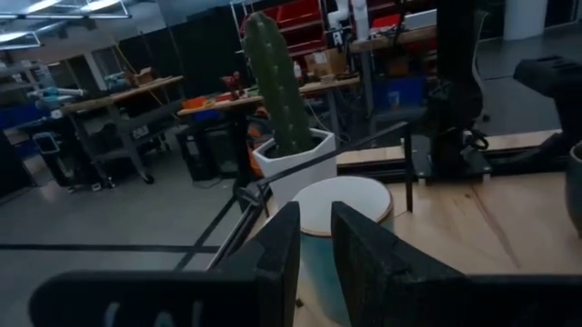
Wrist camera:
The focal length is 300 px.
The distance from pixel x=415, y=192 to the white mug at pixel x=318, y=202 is 13.1 inches.
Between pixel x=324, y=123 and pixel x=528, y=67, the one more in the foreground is pixel x=528, y=67.
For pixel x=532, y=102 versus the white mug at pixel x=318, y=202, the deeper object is pixel x=532, y=102.
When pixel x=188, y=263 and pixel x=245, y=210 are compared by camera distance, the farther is pixel x=188, y=263.
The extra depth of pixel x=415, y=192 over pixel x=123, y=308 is 19.5 inches.
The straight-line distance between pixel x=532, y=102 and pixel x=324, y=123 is 83.5 inches.
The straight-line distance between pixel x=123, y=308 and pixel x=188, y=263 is 78.8 inches.
